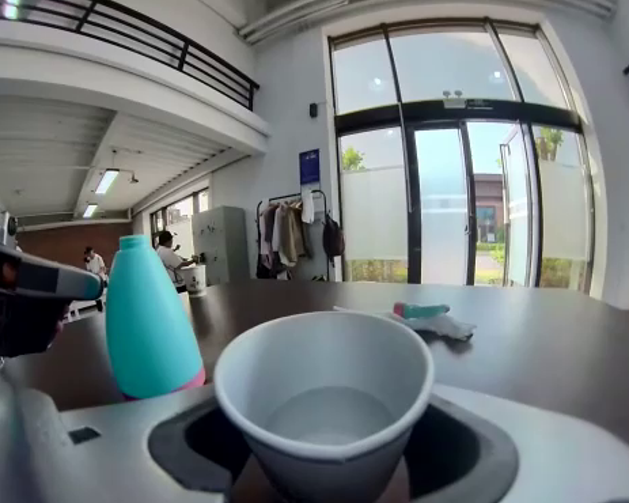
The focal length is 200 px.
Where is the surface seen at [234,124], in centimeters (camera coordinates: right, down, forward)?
(-103.7, -166.2, 241.9)

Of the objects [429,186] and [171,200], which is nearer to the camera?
[429,186]

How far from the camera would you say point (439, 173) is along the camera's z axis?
7.136 ft

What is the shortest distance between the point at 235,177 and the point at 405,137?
8.421 feet

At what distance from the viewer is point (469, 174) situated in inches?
78.48

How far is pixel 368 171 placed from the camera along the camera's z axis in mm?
2585

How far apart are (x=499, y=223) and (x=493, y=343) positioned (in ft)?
9.35

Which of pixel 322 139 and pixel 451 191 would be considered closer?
pixel 451 191

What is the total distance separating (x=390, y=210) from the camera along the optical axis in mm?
2483

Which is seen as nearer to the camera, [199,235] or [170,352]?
[170,352]

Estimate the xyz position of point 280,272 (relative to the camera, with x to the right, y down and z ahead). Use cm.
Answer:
(-42.5, 25.7, 252.6)

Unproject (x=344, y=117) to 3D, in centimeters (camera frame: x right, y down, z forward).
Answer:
(38.7, -186.6, 262.1)

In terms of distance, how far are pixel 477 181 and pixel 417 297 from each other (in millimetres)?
2601

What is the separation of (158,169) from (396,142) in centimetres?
413.4

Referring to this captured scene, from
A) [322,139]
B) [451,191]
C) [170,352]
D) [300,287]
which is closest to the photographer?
[170,352]

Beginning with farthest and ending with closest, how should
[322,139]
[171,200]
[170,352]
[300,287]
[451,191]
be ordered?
[171,200]
[322,139]
[451,191]
[300,287]
[170,352]

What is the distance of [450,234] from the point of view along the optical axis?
2158 millimetres

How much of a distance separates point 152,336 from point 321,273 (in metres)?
2.47

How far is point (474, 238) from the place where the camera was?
2.01 meters

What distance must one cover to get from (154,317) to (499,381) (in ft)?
0.98

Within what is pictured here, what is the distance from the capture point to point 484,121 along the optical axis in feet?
6.12

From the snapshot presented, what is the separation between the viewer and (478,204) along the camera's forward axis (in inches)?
82.34

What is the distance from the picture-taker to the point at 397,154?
240.0cm
